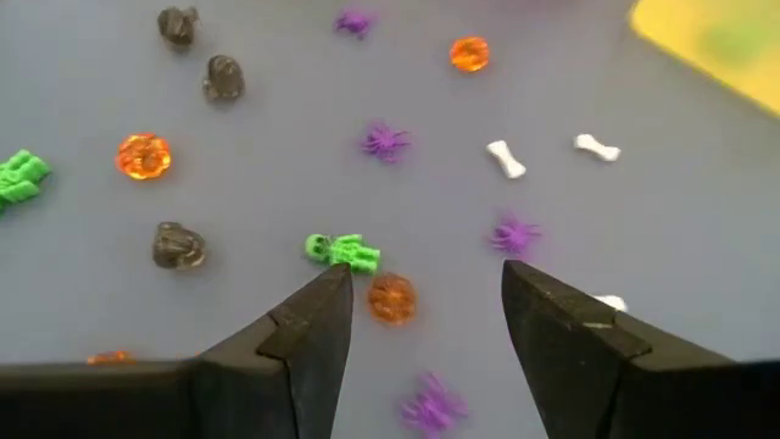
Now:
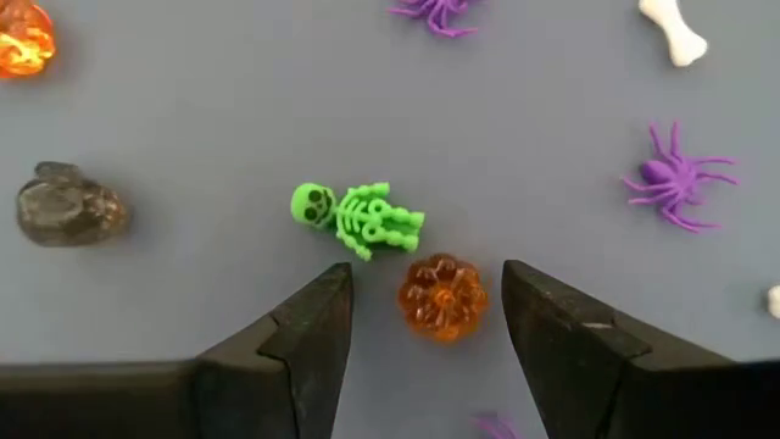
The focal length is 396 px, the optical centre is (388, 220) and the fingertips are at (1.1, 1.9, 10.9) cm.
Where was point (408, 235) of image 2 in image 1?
[371, 263]
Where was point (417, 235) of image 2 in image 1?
[376, 263]
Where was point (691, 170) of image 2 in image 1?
[523, 230]
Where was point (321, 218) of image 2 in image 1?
[323, 252]
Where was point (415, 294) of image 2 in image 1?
[378, 296]
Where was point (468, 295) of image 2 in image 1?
[408, 297]
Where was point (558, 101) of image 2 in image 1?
[449, 195]
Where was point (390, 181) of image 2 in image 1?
[361, 233]
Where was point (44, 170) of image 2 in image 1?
[165, 225]
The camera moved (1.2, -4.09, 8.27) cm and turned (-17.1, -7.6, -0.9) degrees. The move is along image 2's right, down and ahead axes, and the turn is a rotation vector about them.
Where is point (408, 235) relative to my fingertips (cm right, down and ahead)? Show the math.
Match in image 1: (371, 263)
Lens distortion: small
With the camera's turn undone = (371, 263) rotated by (17.1, 7.6, 0.9) degrees = (424, 144)
Parallax in y = 144 − 235 = -91 px
Pixels from centre = 144 − 220 = -76 px
Depth = (focal length × move down − pixels from centre × move ahead) ÷ parallax = (396 × (-4.09) − (-76) × 8.27) ÷ (-91) = (-1619.64 − (-628.52)) ÷ (-91) = -991.12 ÷ (-91) = 10.9 cm
Right of the camera = (x − centre x) × depth ÷ focal length = (408 − 388) × 10.9 ÷ 396 = 0.6 cm
Down from the camera = (y − centre y) × depth ÷ focal length = (235 − 220) × 10.9 ÷ 396 = 0.4 cm
From the fingertips = (right, down, depth) − fingertips = (0.6, 0.4, 10.9) − (1.1, 1.9, 10.9) = (-0.5, -1.5, 0.0) cm
Would the fingertips close on that exact spot? maybe
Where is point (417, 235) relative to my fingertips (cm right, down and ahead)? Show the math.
Match in image 1: (376, 263)
Lens distortion: small
With the camera's turn undone = (376, 263) rotated by (17.1, 7.6, 0.9) degrees = (430, 144)
Parallax in y = 144 − 235 = -91 px
Pixels from centre = 144 − 220 = -76 px
Depth = (focal length × move down − pixels from centre × move ahead) ÷ parallax = (396 × (-4.09) − (-76) × 8.27) ÷ (-91) = (-1619.64 − (-628.52)) ÷ (-91) = -991.12 ÷ (-91) = 10.9 cm
Right of the camera = (x − centre x) × depth ÷ focal length = (417 − 388) × 10.9 ÷ 396 = 0.8 cm
Down from the camera = (y − centre y) × depth ÷ focal length = (235 − 220) × 10.9 ÷ 396 = 0.4 cm
From the fingertips = (right, down, depth) − fingertips = (0.8, 0.4, 10.9) − (1.1, 1.9, 10.9) = (-0.3, -1.5, 0.0) cm
Would the fingertips close on that exact spot? maybe
